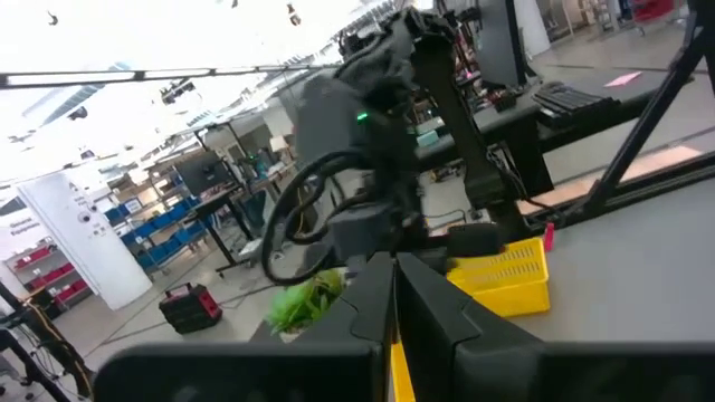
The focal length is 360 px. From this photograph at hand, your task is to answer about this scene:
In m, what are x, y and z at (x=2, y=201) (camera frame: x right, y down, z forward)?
(-3.820, -0.030, 3.824)

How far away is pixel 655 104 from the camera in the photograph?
0.544m

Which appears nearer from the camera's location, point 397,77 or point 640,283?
point 397,77

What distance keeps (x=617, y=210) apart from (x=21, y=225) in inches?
209.52

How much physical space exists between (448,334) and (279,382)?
0.116ft

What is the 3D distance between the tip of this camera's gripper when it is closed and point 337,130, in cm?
19.1

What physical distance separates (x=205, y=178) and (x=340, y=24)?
8.694 ft

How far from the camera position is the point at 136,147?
4608 mm

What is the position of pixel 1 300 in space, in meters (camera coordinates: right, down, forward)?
(-2.414, 0.650, 2.413)

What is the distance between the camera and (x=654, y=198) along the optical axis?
593 mm

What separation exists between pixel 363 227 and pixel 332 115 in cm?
9.1

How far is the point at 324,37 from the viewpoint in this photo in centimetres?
479.2

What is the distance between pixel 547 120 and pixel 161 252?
5101 millimetres

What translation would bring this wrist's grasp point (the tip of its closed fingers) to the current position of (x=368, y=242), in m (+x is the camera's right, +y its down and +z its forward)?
(-0.004, 0.011, 0.171)

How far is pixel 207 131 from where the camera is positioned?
488.8 cm

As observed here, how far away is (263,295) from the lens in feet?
11.398

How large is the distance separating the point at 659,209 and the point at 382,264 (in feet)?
2.169

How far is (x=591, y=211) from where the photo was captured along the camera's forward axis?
2.039 feet

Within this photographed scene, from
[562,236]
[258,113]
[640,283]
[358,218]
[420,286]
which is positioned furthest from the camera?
[258,113]

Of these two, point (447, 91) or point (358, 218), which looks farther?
point (447, 91)

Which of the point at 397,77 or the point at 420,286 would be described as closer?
the point at 420,286

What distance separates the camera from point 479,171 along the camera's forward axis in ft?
2.073

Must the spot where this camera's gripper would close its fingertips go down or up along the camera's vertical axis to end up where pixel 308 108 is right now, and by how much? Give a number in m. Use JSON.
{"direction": "up", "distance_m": 0.096}

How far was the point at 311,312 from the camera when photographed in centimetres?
51.1

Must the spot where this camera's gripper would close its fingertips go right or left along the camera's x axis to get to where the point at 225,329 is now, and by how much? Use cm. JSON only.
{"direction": "left", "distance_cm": 119.7}

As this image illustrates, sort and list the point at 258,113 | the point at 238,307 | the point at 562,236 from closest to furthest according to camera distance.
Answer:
the point at 562,236
the point at 238,307
the point at 258,113

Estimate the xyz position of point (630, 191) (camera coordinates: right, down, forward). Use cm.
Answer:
(46.9, -2.2, 62.3)
